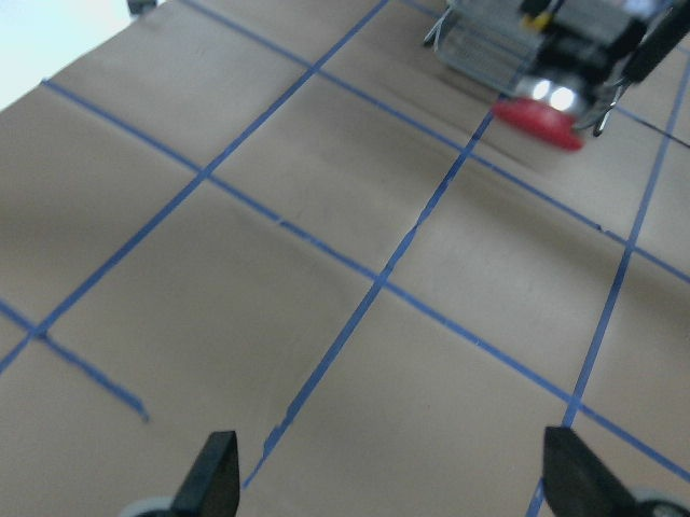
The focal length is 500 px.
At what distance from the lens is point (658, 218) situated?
0.66 m

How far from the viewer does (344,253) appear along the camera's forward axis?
557 millimetres

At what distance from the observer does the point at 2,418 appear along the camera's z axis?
16.78 inches

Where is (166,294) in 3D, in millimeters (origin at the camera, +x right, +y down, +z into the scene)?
(-182, 34, 501)

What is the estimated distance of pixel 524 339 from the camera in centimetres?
54.6

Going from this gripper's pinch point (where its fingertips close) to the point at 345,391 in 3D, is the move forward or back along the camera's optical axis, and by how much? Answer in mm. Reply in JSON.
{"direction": "forward", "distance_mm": 327}

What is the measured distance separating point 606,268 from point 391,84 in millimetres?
369

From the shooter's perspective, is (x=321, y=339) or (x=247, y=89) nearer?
(x=321, y=339)

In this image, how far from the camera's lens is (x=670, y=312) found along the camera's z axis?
1.956ft

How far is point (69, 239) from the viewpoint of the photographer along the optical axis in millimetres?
510

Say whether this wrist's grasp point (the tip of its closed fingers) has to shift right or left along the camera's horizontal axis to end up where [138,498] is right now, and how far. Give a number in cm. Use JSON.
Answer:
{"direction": "left", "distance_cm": 18.7}

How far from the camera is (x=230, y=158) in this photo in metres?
0.59

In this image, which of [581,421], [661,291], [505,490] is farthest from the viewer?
[661,291]

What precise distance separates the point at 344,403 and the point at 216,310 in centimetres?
15.7

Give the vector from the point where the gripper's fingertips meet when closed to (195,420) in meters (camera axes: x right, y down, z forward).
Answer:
(-0.150, 0.087, 0.292)

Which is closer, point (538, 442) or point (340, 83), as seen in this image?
point (538, 442)

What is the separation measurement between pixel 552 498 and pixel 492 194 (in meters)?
0.53

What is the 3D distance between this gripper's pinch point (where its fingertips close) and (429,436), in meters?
0.35

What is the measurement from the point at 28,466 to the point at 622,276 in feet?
2.13

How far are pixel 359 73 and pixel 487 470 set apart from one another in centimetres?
52.0

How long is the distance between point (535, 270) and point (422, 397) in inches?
8.42

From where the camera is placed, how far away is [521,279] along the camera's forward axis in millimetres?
581

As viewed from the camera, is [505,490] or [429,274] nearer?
[505,490]

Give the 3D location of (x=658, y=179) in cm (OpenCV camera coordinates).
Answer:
(43.3, -11.4, 69.7)

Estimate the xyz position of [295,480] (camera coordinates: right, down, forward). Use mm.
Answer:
(-46, 196, 443)

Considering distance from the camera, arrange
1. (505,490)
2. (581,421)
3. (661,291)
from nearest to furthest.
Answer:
(505,490) < (581,421) < (661,291)

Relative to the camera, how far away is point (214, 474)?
12.2 centimetres
